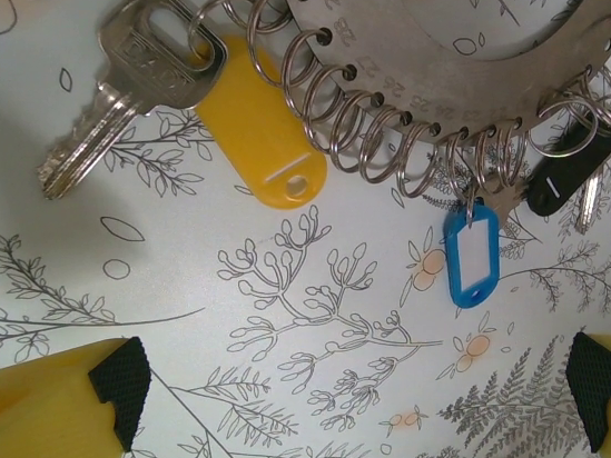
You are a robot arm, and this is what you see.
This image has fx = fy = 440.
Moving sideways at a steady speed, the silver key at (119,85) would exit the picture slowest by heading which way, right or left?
Right.
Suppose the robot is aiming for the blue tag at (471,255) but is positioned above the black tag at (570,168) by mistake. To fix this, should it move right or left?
Left.
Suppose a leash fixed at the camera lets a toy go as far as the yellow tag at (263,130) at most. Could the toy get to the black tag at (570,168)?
No.
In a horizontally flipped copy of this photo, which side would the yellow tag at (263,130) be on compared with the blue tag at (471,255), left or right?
Right.
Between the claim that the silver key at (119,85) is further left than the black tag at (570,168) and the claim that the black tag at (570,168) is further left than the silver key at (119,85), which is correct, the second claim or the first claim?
The first claim.
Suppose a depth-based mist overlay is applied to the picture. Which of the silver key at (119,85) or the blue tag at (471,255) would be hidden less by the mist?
The silver key.
